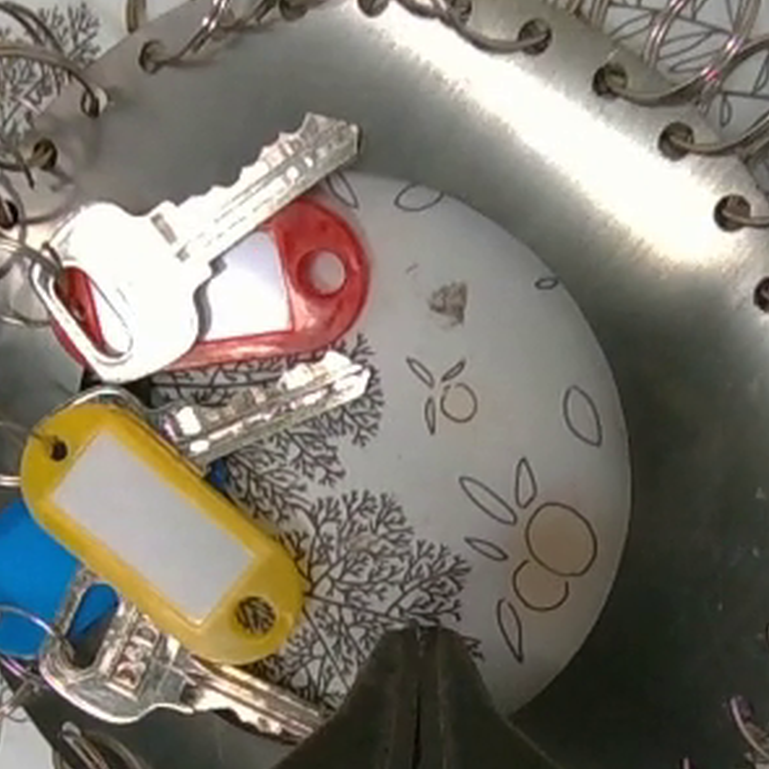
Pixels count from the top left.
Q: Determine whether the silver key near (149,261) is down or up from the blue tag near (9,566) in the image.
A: Up.
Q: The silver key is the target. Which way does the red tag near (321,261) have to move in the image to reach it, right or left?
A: Left.
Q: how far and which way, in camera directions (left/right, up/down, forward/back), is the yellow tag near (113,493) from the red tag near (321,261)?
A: Left 1.3 inches, down 1.3 inches, forward 0.2 inches.
